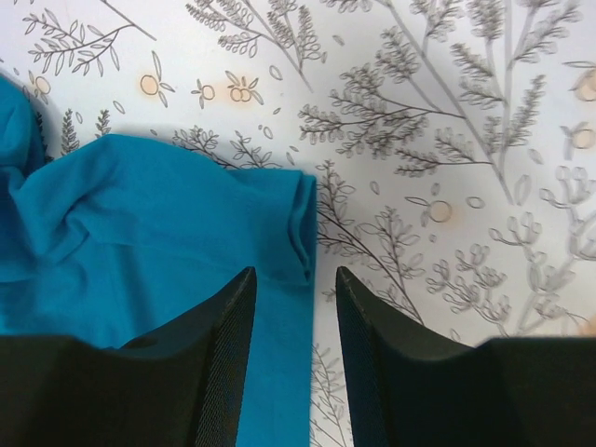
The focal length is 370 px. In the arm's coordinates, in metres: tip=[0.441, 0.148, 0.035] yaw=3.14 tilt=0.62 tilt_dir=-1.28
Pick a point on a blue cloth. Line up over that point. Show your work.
Blue cloth: pixel (125, 232)
Going straight down, the gripper lands at: (301, 262)
Error right in the image ≈ -0.089 m
Error up in the image ≈ 0.008 m
Image right, in the arm's axes = (cos(yaw), sin(yaw)) = (cos(3.14), sin(3.14)) = (-1.000, 0.002)
Image up, in the arm's axes = (-sin(yaw), cos(yaw)) = (-0.002, -1.000)
Move = error right × image right + error up × image up = -0.089 × (-1.000, 0.002) + 0.008 × (-0.002, -1.000) = (0.089, -0.008) m
Target = tip + move = (0.441, 0.148) + (0.089, -0.008) = (0.530, 0.140) m
Distance to move = √(0.089² + (-0.008)²) = 0.089 m
Lined up to begin with (within 0.02 m)? 0.089 ≥ 0.02, so no
